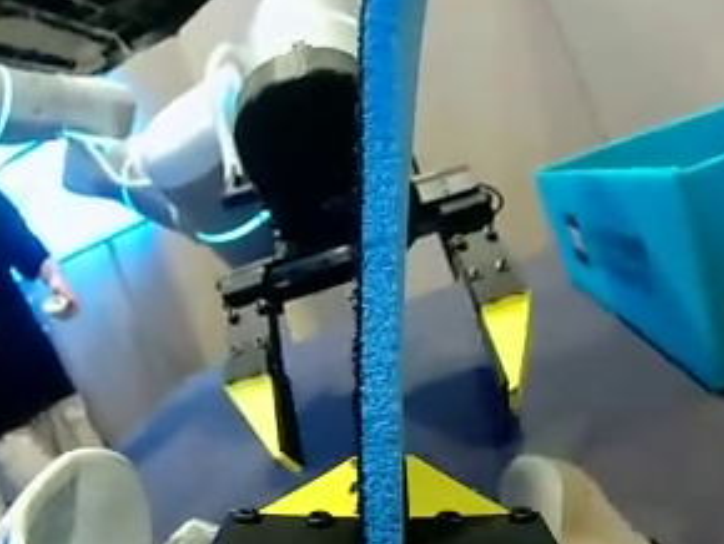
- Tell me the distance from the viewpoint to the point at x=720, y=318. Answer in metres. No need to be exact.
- The depth is 0.25 metres.
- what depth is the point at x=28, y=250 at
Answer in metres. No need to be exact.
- It's about 1.30 metres away.
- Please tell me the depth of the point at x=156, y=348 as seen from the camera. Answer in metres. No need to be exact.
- It's about 2.10 metres away.
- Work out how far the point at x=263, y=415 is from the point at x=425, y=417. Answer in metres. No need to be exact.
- Estimated: 0.25 metres.
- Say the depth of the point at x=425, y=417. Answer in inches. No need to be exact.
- 17 inches from the camera.
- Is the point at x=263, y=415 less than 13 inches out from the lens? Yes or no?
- yes
